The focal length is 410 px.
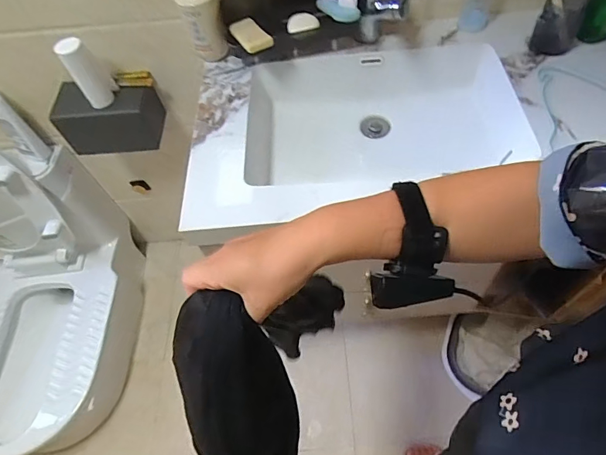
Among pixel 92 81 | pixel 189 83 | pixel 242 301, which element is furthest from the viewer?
pixel 189 83

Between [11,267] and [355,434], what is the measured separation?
3.795 feet

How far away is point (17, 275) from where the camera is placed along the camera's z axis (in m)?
1.358

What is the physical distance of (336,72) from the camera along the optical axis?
2.847 ft

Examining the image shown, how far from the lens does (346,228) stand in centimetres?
32.2

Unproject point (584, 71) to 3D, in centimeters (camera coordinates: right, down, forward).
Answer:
(54.3, -30.0, 74.9)

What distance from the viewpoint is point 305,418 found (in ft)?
4.092

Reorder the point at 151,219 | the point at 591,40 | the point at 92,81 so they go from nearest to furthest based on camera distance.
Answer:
the point at 591,40 < the point at 92,81 < the point at 151,219

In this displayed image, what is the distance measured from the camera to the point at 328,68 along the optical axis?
86.3cm

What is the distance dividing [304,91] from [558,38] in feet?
1.660

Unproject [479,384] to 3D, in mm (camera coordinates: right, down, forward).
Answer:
(530, 465, 1198)

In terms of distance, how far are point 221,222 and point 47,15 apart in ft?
2.046

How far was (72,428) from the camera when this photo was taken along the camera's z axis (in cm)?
131.6

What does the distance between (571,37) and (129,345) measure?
151.9 centimetres

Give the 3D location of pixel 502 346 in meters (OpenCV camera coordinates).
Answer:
(0.600, 0.354, 1.196)

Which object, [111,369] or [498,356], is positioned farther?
[111,369]

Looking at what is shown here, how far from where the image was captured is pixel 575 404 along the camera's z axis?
0.290 m

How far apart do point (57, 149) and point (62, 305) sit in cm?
51.1

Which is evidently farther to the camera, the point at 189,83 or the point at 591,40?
the point at 189,83

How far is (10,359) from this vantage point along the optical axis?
1.287 meters

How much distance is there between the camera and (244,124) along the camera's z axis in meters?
0.780

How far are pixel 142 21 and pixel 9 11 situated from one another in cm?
24.9

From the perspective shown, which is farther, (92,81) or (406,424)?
(406,424)
